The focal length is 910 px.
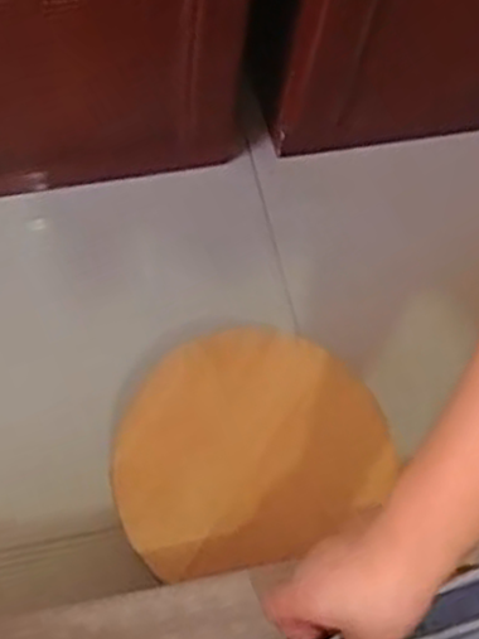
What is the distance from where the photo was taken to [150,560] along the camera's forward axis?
77.6cm

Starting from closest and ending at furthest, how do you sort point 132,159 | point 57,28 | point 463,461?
point 463,461 → point 57,28 → point 132,159

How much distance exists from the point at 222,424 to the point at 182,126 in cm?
44.3

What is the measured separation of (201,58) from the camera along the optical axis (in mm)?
983

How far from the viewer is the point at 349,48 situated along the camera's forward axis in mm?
988

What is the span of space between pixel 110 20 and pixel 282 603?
593mm

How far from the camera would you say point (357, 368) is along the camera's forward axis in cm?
112.6

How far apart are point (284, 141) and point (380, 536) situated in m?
0.72

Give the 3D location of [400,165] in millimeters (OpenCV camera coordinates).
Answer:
(217, -209, 1224)

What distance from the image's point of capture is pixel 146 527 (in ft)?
2.56

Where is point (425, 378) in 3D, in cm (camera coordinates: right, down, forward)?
(21.6, 6.6, 109.7)

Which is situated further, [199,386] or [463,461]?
[199,386]

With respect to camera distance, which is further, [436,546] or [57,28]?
[57,28]

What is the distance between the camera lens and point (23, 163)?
1.09 m

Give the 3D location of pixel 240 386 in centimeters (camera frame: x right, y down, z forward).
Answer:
(0.0, 5.7, 82.1)

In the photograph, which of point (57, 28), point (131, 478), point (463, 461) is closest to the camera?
point (463, 461)

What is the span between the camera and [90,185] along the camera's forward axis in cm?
115.9

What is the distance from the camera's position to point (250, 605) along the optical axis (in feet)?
2.12

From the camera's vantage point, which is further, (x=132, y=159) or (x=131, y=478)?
(x=132, y=159)

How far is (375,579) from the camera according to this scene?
533mm

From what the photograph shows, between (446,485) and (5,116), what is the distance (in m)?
0.70

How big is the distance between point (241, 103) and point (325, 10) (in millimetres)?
184

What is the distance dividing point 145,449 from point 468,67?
0.60 m
